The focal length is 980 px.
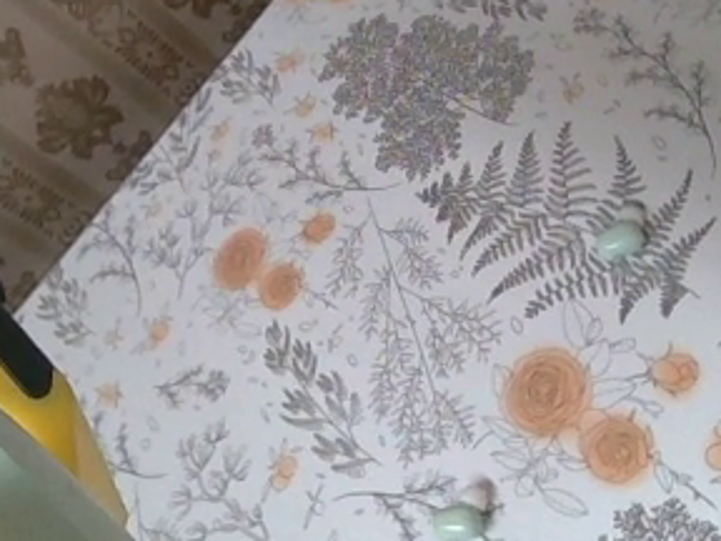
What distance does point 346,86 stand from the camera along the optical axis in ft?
1.967

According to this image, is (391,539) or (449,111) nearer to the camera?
(391,539)

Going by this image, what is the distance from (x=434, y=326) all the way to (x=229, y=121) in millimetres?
237

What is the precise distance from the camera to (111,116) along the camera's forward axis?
0.737m

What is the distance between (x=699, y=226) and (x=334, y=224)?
205 millimetres

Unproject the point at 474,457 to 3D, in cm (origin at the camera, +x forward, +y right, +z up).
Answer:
(45.1, 5.0, -8.2)

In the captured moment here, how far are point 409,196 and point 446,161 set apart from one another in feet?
0.092

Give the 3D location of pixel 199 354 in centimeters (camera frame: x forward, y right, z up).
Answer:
(57.1, -9.3, -4.7)

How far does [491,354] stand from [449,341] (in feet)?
0.079

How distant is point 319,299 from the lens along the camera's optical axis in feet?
1.771

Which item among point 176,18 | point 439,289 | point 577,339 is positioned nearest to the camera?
point 577,339

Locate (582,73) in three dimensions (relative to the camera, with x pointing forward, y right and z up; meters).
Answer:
(0.506, 0.116, 0.103)

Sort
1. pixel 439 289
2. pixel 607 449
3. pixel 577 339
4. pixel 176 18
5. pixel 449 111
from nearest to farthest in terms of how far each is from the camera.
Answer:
pixel 607 449 → pixel 577 339 → pixel 439 289 → pixel 449 111 → pixel 176 18

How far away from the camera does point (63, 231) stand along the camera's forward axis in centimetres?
76.2

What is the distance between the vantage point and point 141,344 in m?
0.601

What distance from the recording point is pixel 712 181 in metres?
0.442

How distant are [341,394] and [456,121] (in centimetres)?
16.1

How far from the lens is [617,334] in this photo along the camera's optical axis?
1.434 feet

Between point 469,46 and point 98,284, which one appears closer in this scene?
point 469,46

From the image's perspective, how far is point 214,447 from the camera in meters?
0.536

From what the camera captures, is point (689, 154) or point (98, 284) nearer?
point (689, 154)

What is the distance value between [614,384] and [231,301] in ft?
0.778

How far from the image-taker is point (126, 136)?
2.469 ft
